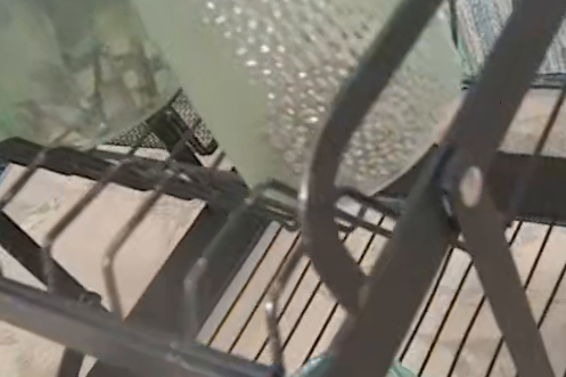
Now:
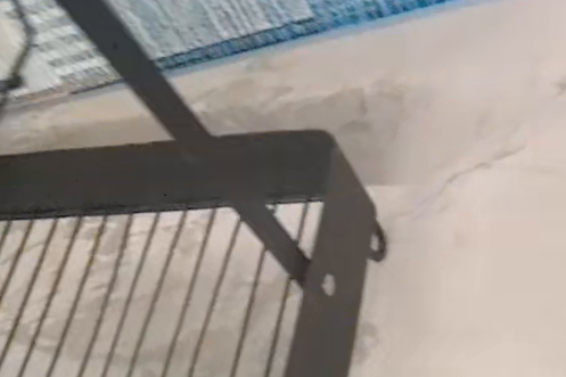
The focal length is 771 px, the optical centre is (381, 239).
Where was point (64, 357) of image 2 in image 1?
hidden
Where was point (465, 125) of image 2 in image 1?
out of view
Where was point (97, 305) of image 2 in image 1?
hidden
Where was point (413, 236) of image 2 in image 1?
out of view
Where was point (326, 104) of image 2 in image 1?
out of view
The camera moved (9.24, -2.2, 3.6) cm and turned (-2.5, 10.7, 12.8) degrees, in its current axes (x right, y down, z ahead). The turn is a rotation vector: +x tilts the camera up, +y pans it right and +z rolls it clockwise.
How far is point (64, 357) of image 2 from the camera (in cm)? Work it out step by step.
Match in image 1: hidden, so can't triangulate
Estimated depth: about 40.1 cm
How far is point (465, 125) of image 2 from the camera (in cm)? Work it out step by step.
Match in image 1: out of view, so can't triangulate
Estimated depth: about 38.8 cm
